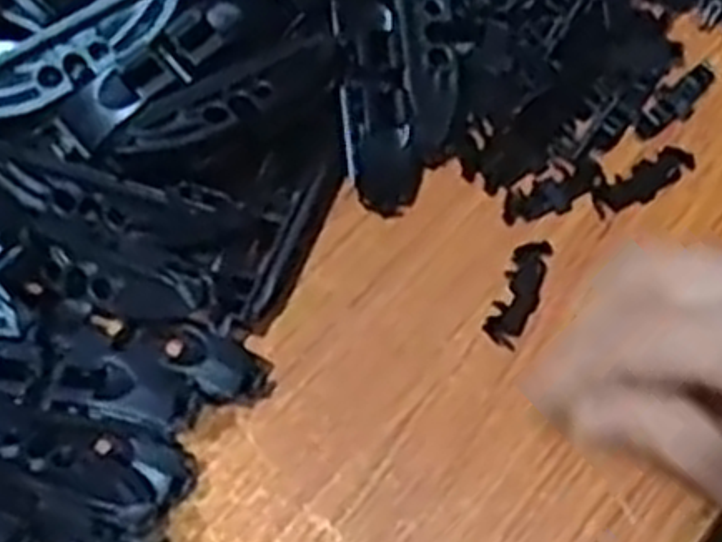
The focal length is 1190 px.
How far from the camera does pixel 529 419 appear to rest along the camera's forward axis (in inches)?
13.76

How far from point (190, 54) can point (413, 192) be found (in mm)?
80

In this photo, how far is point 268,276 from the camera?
0.370 meters

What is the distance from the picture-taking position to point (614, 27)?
1.251 feet

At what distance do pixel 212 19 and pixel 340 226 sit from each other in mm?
75

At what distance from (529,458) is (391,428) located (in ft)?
0.140

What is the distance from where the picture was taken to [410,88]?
15.02 inches

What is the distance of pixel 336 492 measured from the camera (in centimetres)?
35.1

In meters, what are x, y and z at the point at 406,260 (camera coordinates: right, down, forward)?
(0.015, -0.003, 0.381)

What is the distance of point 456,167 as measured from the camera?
1.284 ft

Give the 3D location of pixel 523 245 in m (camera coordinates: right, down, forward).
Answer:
(0.051, -0.008, 0.373)

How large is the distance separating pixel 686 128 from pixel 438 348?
0.370ft

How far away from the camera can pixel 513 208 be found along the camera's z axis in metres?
0.381

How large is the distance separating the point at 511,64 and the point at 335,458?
5.48 inches

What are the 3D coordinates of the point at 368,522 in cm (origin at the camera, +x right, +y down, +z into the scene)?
(0.3, 7.3, 34.5)

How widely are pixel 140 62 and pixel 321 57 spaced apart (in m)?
0.053

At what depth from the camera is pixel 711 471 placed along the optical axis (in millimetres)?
284

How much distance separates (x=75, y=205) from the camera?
36.8cm
